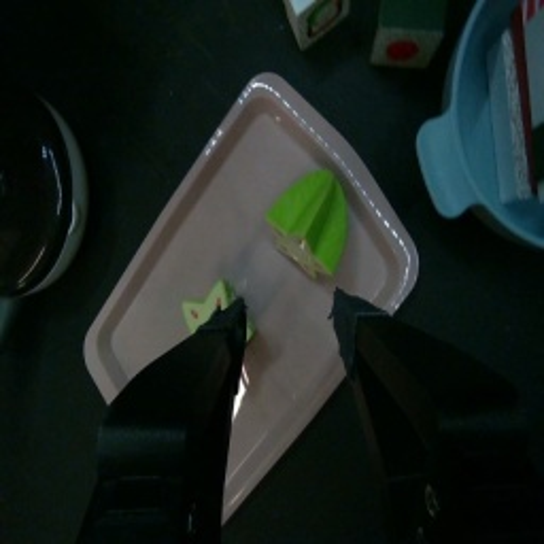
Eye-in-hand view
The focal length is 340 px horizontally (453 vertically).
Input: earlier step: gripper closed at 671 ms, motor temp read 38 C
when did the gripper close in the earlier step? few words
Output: At 671 ms
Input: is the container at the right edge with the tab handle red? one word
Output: Blue
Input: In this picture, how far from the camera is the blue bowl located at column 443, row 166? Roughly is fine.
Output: 7 inches
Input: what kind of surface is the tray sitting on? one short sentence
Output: The tray is sitting on a dark, nearly black surface.
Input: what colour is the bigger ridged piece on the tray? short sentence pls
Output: The bigger ridged piece is bright green.
